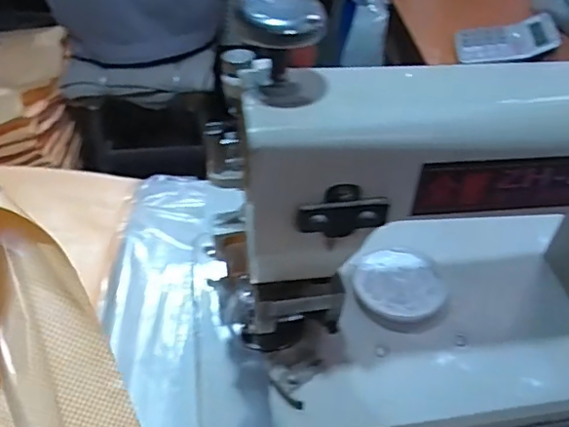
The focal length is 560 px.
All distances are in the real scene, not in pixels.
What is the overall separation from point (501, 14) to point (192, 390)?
1160 millimetres

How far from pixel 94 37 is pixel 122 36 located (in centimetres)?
7.7

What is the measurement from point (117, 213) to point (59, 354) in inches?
14.09

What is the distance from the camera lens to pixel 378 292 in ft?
1.760

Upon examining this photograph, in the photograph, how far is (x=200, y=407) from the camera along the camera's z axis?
1.487 ft

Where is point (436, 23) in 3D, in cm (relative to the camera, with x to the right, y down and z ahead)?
(36.5, -45.6, 132.2)

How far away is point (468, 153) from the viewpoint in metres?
0.340

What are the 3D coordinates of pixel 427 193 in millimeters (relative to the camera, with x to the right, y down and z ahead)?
(95, -13, 365)

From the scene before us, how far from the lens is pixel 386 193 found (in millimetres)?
353

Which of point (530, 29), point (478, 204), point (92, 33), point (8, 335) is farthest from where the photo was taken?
point (92, 33)

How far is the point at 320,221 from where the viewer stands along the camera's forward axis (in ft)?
1.159

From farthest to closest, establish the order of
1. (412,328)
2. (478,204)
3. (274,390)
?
(412,328) > (274,390) > (478,204)

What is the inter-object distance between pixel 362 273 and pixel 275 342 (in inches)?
4.57

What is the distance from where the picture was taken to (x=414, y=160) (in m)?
0.337

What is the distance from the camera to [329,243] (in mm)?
380

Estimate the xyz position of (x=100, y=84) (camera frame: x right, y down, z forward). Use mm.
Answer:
(-443, -312, 1364)

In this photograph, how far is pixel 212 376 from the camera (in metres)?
0.470

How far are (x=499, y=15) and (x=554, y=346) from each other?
99.9cm

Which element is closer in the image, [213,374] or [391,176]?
[391,176]

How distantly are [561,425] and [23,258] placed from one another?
0.458 meters

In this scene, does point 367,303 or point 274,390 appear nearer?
point 274,390

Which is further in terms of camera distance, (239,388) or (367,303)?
(367,303)

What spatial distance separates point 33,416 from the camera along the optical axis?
0.320 metres
